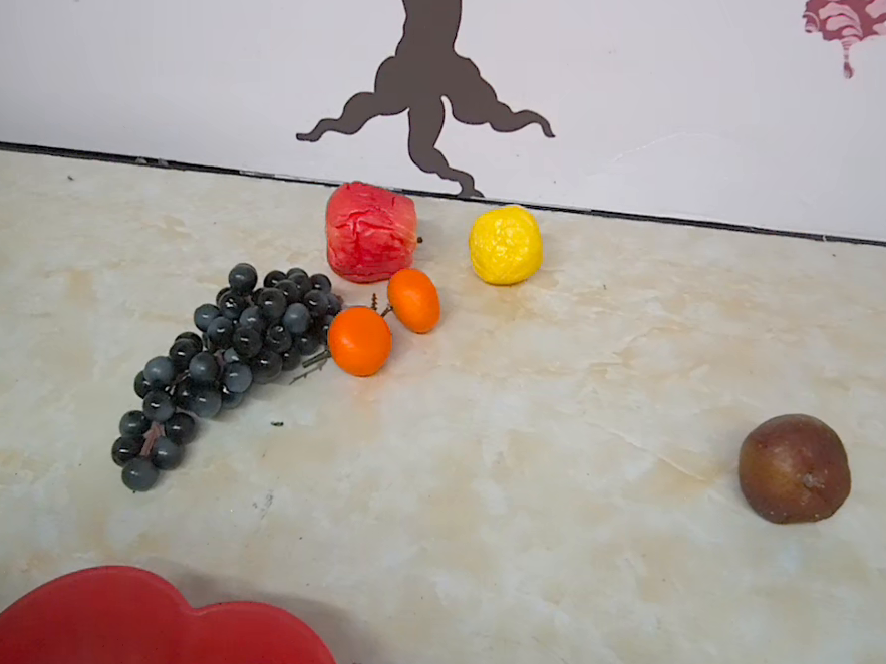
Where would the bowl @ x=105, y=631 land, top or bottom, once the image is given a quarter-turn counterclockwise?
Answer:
bottom
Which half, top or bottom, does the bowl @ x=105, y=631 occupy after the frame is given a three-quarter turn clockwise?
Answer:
bottom
